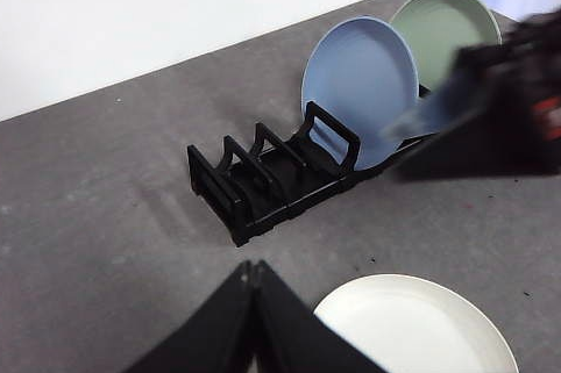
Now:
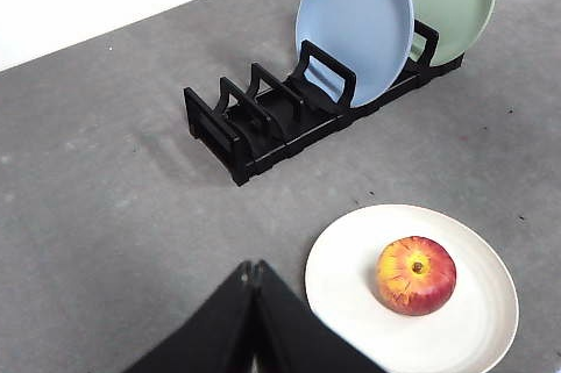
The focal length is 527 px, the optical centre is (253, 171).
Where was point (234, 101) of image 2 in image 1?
[237, 159]
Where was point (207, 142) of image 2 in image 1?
[209, 199]
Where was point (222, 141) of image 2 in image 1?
[223, 200]
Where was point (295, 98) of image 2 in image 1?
[297, 160]
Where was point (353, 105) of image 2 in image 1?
[356, 168]
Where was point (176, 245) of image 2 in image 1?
[170, 308]
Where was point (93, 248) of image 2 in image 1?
[86, 307]
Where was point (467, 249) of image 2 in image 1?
[468, 324]
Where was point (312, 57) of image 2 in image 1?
[317, 118]
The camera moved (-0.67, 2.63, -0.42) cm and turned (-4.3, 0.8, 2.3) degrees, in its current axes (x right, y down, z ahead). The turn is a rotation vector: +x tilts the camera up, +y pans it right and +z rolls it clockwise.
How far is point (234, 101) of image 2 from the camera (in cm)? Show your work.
In image 1: (237, 159)
Lens distortion: small
Corrected for the turn = (237, 159) rotated by (4.3, -0.8, -2.3) degrees = (228, 120)
Parallax in y = 120 − 101 = 19 px
Pixels from centre = 120 − 171 = -51 px
Depth = (focal length × move down − pixels from centre × move ahead) / parallax = (527 × 2.63 − (-51) × (-0.42)) / 19 = (1386.01 − 21.42) / 19 = 1364.59 / 19 = 71.8 cm
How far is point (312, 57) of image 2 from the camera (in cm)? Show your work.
In image 1: (317, 118)
Lens distortion: small
Corrected for the turn = (317, 118) rotated by (4.3, -0.8, -2.3) degrees = (307, 75)
Parallax in y = 75 − 57 = 18 px
Pixels from centre = 75 − 171 = -96 px
Depth = (focal length × move down − pixels from centre × move ahead) / parallax = (527 × 2.63 − (-96) × (-0.42)) / 18 = (1386.01 − 40.32) / 18 = 1345.69 / 18 = 74.8 cm
